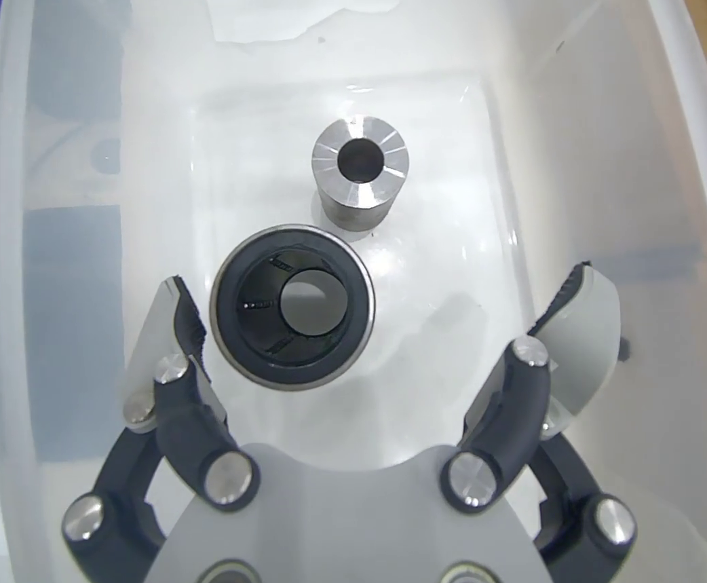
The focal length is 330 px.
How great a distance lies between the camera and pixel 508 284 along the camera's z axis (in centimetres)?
17.2

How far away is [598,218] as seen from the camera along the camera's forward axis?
117 mm

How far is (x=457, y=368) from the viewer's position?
6.76 inches

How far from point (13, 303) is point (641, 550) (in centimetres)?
22.0

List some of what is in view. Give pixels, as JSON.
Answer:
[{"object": "black bearing", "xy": [292, 315]}]

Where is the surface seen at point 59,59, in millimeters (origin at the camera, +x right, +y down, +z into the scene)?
(-92, -71, 89)

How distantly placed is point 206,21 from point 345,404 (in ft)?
0.605

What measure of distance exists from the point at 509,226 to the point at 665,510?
0.432 ft

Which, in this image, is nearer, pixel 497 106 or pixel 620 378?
pixel 620 378

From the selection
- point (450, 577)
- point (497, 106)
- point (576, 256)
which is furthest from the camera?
point (497, 106)

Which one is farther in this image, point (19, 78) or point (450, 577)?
point (19, 78)

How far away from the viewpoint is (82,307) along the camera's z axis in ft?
0.336

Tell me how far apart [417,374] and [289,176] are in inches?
4.90

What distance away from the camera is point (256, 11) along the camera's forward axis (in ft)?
0.390

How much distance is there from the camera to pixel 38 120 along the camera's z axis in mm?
82

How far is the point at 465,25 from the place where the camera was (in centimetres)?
13.7

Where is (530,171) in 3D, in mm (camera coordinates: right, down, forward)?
(90, -61, 155)

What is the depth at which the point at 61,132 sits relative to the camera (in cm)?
9.2
